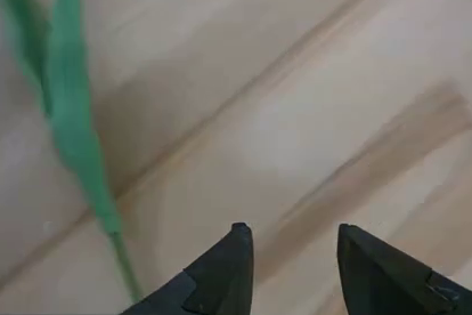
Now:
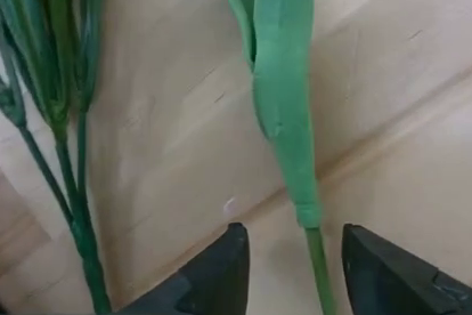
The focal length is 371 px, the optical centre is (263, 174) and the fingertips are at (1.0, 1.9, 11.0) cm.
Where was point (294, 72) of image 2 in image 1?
[82, 122]
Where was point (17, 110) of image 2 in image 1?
out of view
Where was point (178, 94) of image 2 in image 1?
out of view
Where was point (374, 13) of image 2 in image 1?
[149, 73]
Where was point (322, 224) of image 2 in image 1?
[121, 230]
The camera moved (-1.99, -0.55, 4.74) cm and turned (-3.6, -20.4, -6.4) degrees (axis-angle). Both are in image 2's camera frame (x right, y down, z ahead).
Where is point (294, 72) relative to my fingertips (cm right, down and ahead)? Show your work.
In image 1: (82, 122)
Lens distortion: small
Corrected for the turn = (82, 122) rotated by (3.6, 20.4, 6.4) degrees = (233, 93)
Disparity in x = 233 − 294 = -61 px
Pixels from centre = 233 − 263 = -30 px
Depth = (focal length × move right − pixels from centre × move ahead) / disparity = (371 × (-1.99) − (-30) × 4.74) / (-61) = (-738.29 − (-142.2)) / (-61) = -596.09 / (-61) = 9.8 cm
Right of the camera = (x − centre x) × depth / focal length = (294 − 263) × 9.8 / 371 = 0.8 cm
Down from the camera = (y − centre y) × depth / focal length = (72 − 174) × 9.8 / 371 = -2.7 cm
From the fingertips = (right, down, depth) − fingertips = (0.8, -2.7, 9.8) − (1.0, 1.9, 11.0) = (-0.2, -4.6, -1.2) cm
Between the fingers? no
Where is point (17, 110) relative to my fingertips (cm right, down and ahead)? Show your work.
In image 1: out of view, so can't triangulate
Depth ≈ 11.1 cm
Right of the camera ≈ -7.5 cm
Down from the camera ≈ -2.0 cm
From the fingertips = (right, down, depth) − fingertips = (-7.5, -2.0, 11.1) − (1.0, 1.9, 11.0) = (-8.5, -3.9, 0.1) cm
Between the fingers? no
